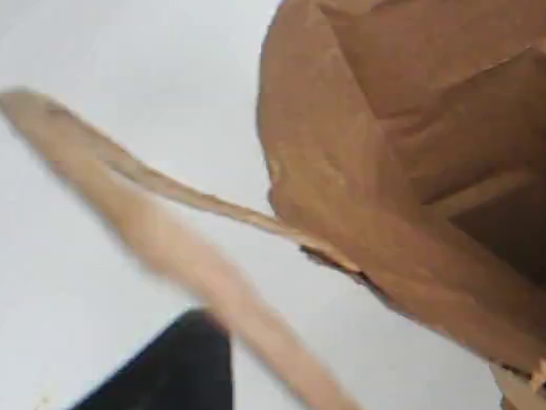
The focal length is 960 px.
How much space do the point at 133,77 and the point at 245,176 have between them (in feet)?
0.471

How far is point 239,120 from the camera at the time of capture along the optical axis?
1.937ft

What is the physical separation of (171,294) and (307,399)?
0.113 m

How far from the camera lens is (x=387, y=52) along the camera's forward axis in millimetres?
265

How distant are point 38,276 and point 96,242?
3.8 cm

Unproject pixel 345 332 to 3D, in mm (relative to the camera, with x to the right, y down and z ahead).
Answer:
(36, 62, 471)

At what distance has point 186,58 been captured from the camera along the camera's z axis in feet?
2.124

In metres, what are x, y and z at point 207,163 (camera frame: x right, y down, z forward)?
(-0.039, -0.025, 0.582)

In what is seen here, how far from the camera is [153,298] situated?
54.0 cm

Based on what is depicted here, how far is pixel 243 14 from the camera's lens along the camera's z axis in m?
0.649

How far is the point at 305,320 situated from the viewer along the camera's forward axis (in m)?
0.486

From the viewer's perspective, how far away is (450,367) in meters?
0.435

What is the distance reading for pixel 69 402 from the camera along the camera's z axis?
525 millimetres

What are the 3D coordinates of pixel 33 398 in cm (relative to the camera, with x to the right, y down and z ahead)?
(-12.4, 10.1, 53.7)

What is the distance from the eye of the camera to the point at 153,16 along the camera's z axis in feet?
2.267
